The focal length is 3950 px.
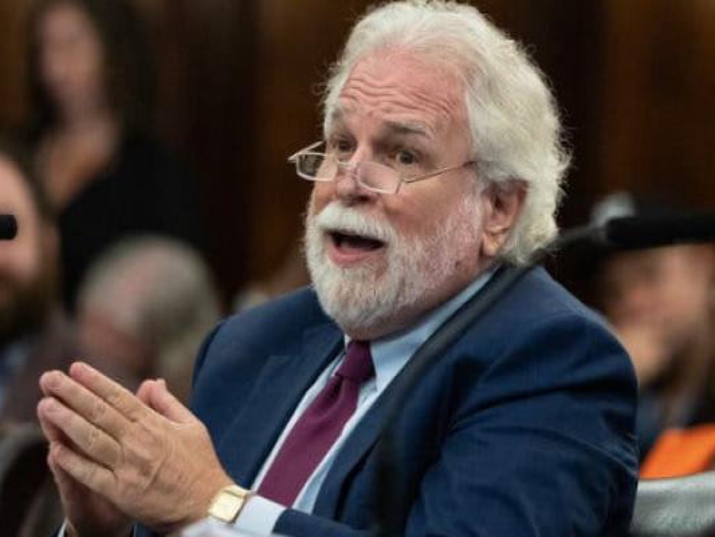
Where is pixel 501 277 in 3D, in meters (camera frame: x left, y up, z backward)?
(-0.21, -0.01, -5.82)

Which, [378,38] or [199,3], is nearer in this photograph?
[378,38]

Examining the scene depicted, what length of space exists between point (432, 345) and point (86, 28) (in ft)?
21.0

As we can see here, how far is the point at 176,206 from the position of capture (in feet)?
38.0

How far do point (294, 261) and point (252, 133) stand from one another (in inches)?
75.6

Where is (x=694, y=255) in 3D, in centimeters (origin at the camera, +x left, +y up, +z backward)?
(-93, 4, -1088)

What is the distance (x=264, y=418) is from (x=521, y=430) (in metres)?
0.76

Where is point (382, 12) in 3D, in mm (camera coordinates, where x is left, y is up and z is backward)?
(-39, 388, -6000)

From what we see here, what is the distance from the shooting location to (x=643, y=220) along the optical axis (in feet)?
15.7

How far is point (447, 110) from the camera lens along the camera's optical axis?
18.8 feet

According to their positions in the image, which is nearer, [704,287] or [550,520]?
[550,520]

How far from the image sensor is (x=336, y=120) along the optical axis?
593 cm

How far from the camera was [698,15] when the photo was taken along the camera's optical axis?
12954 mm

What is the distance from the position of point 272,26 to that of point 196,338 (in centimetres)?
337

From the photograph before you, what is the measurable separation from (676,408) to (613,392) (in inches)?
169

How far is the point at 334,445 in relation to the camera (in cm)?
563

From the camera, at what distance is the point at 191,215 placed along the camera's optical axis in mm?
11664

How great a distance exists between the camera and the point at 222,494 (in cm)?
523

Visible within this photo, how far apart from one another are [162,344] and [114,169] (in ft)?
5.89

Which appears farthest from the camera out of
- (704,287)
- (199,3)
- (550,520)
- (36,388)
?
(199,3)

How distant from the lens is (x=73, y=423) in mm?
5133

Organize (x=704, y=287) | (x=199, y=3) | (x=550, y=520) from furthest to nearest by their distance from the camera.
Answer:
(x=199, y=3) > (x=704, y=287) > (x=550, y=520)
